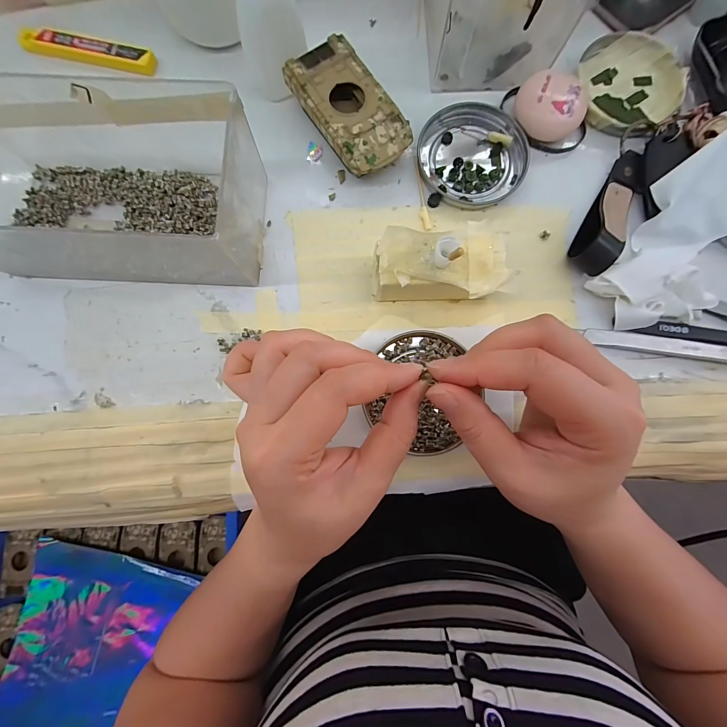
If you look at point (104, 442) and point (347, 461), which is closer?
point (347, 461)

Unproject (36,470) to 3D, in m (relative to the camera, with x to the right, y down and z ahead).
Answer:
(-0.206, 0.068, 0.209)

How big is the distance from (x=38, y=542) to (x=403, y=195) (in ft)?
2.123

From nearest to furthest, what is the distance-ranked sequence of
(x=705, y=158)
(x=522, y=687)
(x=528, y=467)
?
(x=528, y=467)
(x=522, y=687)
(x=705, y=158)

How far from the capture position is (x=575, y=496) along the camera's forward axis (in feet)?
0.506

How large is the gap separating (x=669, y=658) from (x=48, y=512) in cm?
42.4

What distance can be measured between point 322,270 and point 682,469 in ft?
0.918

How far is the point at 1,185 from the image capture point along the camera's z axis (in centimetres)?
22.1

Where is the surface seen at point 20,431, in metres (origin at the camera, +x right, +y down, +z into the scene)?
(-0.226, 0.045, 0.218)

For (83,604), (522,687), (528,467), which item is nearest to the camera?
(528,467)

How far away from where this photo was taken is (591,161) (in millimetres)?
249

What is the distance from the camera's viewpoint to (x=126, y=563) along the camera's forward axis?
1.491 ft

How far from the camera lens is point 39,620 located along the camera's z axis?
1.507ft

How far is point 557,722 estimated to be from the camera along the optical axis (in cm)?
15.7

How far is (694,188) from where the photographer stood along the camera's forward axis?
0.735 ft

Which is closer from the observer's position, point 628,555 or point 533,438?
point 533,438

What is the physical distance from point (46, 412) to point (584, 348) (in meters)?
0.319

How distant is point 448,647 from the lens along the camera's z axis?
0.194m

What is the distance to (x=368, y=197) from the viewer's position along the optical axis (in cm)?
24.3

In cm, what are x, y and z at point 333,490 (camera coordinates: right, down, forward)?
(-1.4, 5.8, 15.0)

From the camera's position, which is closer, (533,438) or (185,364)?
(533,438)

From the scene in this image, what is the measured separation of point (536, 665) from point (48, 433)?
32.6cm

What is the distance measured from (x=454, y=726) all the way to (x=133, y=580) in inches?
18.94
